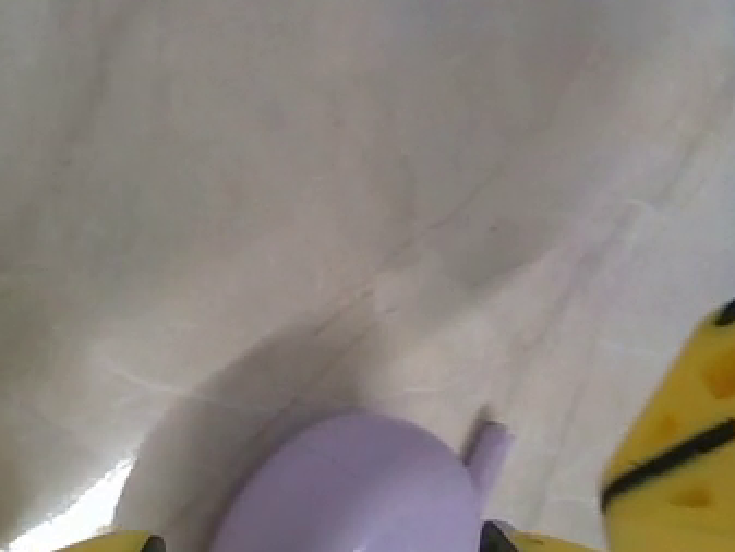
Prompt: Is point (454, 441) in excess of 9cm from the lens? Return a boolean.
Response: true

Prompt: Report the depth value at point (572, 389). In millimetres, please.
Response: 198mm

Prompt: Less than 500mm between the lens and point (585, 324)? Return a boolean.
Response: true

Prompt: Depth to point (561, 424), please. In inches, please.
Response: 7.7in

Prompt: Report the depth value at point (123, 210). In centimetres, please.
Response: 9.9cm

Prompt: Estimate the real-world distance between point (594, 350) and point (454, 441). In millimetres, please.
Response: 55mm

